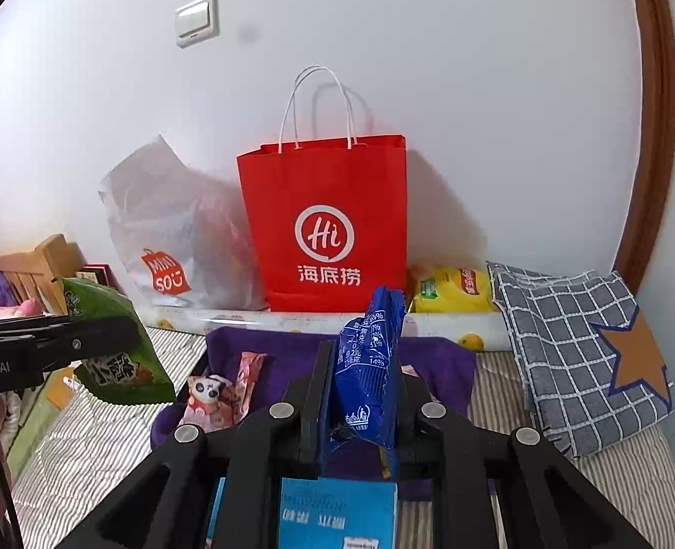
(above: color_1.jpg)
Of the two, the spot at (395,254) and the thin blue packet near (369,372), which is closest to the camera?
thin blue packet near (369,372)
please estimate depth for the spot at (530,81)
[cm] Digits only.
33.1
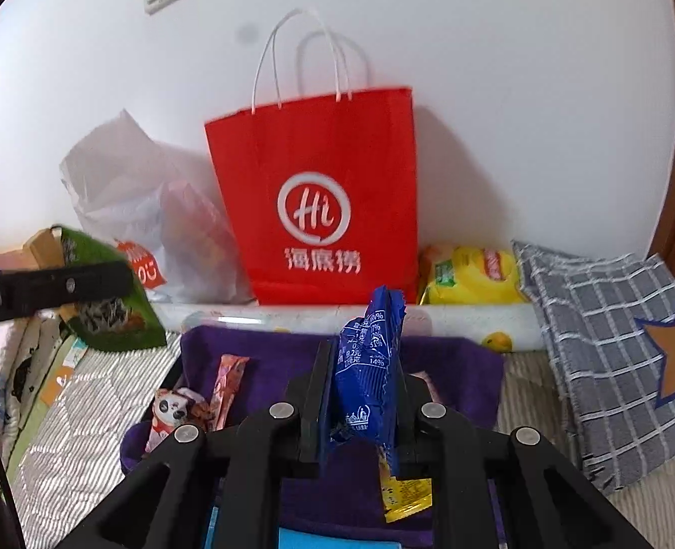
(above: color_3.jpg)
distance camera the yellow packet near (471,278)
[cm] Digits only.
37.1
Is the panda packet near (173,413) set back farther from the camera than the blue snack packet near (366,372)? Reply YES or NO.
YES
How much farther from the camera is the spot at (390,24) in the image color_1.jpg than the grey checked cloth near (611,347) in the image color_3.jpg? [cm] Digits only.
9.3
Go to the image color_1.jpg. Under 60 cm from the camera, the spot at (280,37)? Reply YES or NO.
YES
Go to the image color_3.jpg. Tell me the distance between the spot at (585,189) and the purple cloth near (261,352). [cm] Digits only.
49.9
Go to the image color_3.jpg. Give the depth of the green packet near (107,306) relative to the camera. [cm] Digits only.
12.9
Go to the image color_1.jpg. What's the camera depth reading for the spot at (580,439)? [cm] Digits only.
22.2
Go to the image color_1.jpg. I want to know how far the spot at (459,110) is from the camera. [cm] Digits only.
38.7
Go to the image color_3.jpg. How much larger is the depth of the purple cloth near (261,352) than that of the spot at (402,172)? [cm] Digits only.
7.4
